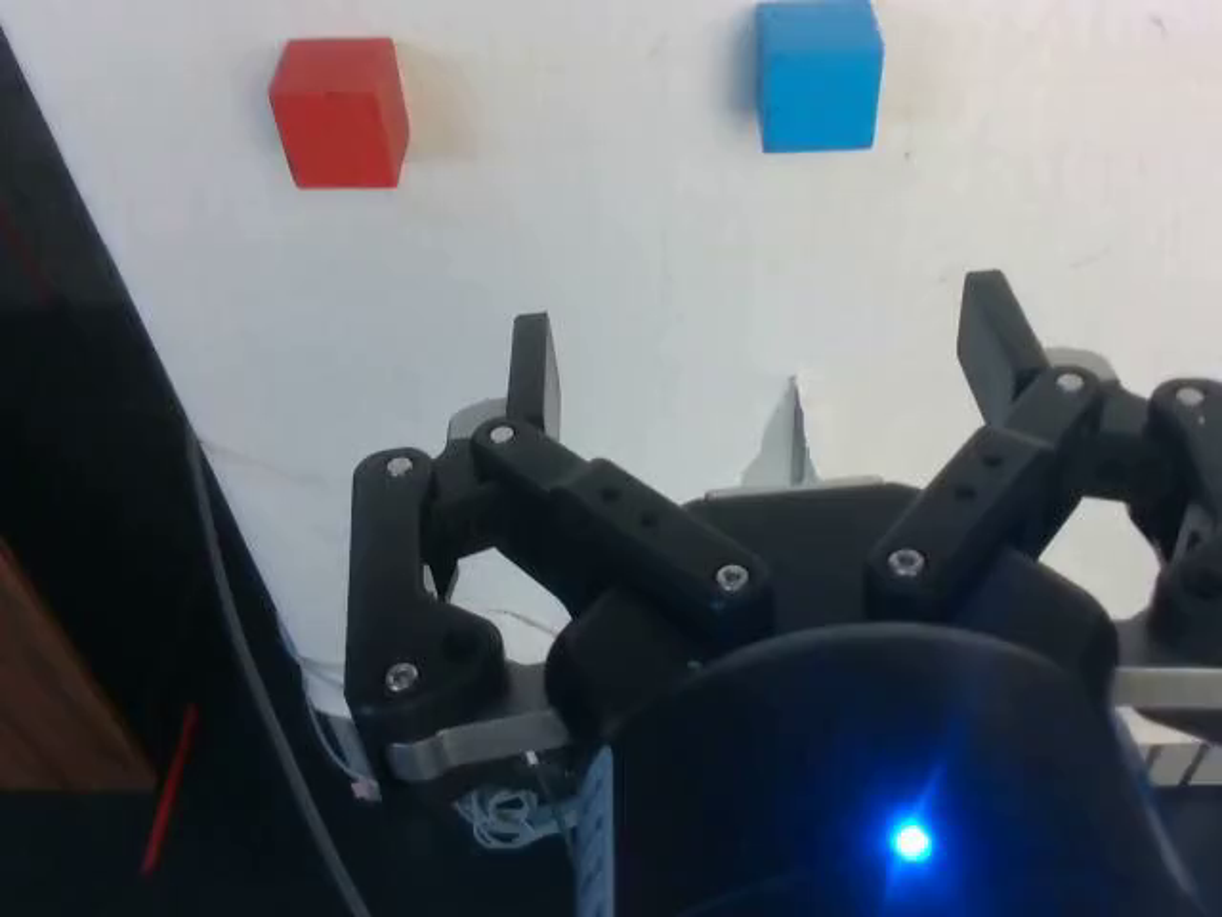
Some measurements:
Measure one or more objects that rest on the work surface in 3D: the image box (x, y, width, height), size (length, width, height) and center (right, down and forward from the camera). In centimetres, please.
- red cube: [269, 38, 140, 151]; [5.2, 4.8, 4.9]; [-12.2, -16.3, 54.6] cm

